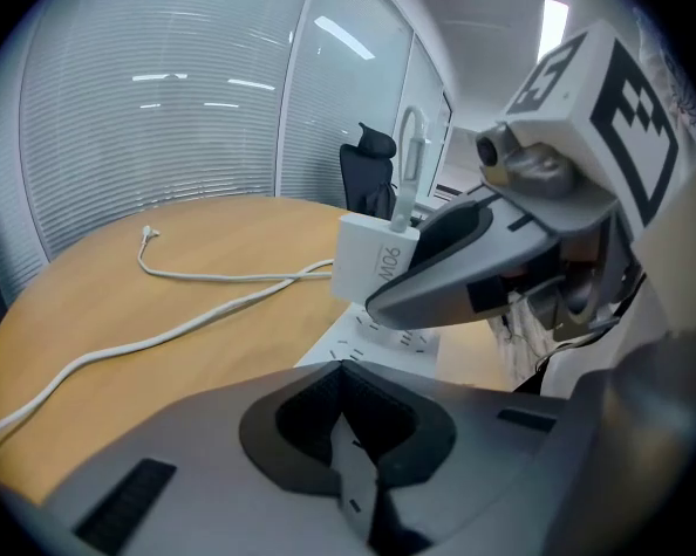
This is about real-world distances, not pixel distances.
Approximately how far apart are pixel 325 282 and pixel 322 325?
0.239 feet

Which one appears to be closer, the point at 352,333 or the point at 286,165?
the point at 352,333

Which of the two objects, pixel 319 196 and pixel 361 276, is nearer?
pixel 361 276

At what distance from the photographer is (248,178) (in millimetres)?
675

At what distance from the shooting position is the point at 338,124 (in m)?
0.850

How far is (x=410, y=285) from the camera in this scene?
8.3 cm

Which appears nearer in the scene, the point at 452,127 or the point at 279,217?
the point at 279,217

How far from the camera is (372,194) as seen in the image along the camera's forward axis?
92.8 cm

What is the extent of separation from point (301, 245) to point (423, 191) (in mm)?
3009

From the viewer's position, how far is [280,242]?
1.004 ft

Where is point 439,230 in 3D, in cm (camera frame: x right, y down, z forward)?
(6.8, -3.5, 12.0)

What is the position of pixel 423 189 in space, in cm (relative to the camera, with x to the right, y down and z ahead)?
(124.5, -145.0, 259.0)

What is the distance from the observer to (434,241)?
4.94 inches

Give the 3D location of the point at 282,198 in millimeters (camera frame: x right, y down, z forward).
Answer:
(-268, -332, 666)

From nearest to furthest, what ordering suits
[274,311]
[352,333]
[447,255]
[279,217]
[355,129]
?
[447,255] < [352,333] < [274,311] < [279,217] < [355,129]

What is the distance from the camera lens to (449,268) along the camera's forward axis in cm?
7.1

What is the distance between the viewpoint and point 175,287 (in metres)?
0.163

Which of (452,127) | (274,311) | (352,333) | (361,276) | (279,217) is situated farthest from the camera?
(452,127)

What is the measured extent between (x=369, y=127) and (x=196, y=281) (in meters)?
1.439

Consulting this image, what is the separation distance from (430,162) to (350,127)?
6.667ft

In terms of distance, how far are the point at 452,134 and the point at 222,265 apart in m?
4.049

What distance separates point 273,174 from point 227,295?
2.698 ft

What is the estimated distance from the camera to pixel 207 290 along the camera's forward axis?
0.173 meters
